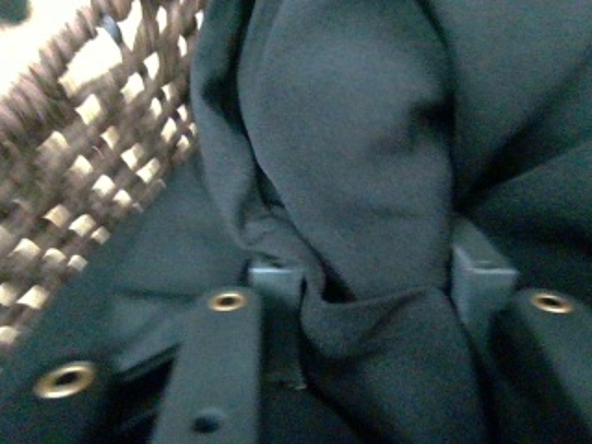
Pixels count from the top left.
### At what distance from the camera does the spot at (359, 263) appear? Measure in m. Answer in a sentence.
The z-distance from the camera to the spot at (359, 263) is 0.086 m.

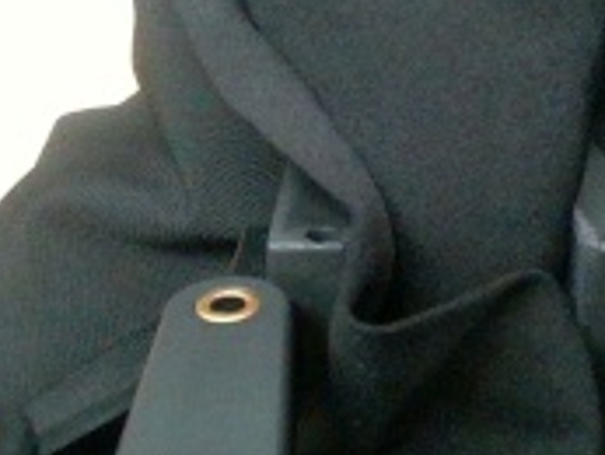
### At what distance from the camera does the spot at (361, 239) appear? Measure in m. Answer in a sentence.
The z-distance from the camera to the spot at (361, 239) is 0.075 m.

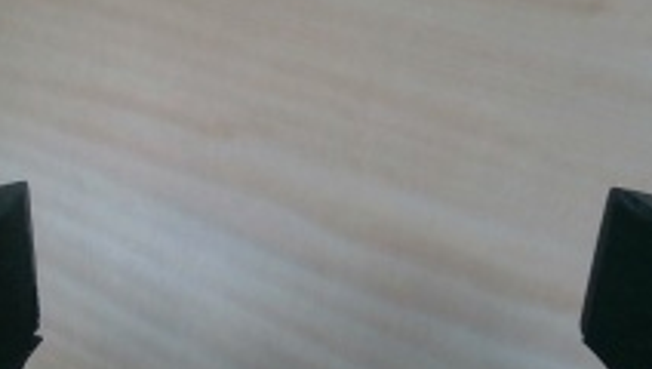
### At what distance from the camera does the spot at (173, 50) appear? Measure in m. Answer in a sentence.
The z-distance from the camera to the spot at (173, 50) is 0.201 m.

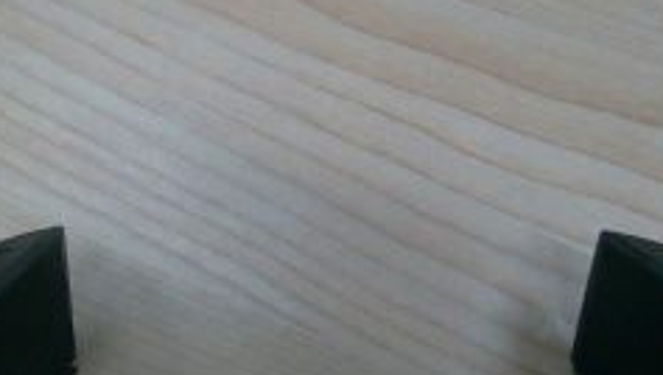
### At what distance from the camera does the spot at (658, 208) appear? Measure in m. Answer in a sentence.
The z-distance from the camera to the spot at (658, 208) is 0.121 m.

